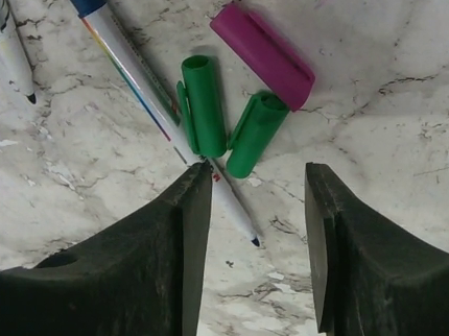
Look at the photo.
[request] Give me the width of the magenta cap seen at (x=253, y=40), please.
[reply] 0.015 m
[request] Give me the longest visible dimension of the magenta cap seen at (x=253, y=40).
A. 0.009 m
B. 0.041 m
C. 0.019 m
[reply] B
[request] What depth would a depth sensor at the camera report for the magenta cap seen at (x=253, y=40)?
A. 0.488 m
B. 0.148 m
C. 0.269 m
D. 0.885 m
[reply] B
